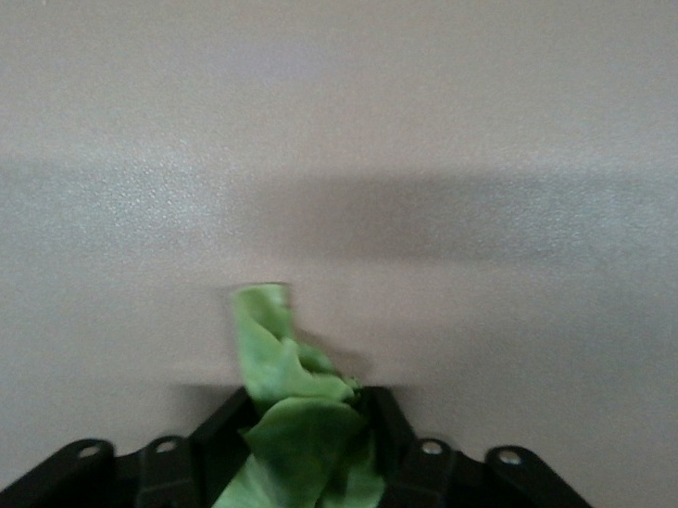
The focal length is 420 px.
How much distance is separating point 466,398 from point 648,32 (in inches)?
5.46

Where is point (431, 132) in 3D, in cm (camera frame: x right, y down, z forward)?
(3.1, -4.1, 14.2)

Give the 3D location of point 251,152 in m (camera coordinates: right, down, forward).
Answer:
(-0.029, -0.034, 0.142)

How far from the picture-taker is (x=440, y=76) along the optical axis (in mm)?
140

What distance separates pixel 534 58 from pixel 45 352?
197 millimetres

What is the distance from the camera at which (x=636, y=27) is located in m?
0.14

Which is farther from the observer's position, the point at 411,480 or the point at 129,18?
the point at 129,18

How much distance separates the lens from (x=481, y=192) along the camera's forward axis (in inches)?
5.68

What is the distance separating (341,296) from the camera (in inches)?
5.80

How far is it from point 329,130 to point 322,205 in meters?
0.03

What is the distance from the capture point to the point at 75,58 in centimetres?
13.8

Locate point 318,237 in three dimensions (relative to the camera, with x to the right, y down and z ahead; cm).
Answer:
(-0.7, -0.6, 14.5)

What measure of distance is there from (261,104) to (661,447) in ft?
0.63

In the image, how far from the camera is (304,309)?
0.15m

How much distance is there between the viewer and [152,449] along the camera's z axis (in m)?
0.12

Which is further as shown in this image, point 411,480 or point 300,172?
point 300,172

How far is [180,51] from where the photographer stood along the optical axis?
13.8 centimetres

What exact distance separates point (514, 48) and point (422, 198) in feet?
0.19

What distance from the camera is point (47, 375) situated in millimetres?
150

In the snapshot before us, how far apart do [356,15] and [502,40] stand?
49 millimetres
